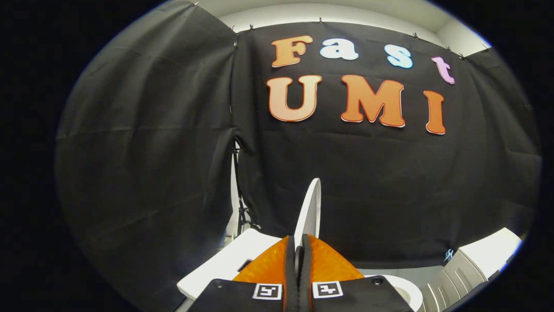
**depth of the spot at (268, 201)
(in centimetres)**
123.4

**Estimate how far from the lens the flat white slab at (223, 267) is. (in centimetres)**
29.0

**Between the dark stand at (241, 212) and the spot at (361, 129), what's closest to the camera?**
spot at (361, 129)

**Say how far the flat white slab at (223, 267) is from the dark stand at (241, 212). (in centimetres)**
98.0

**What's the range from the camera to the spot at (246, 140) (centimetres)?**
117.9

**Roughly how far is the spot at (388, 171) from the spot at (268, 201) in the actual scene (centimetres)?**
87.5

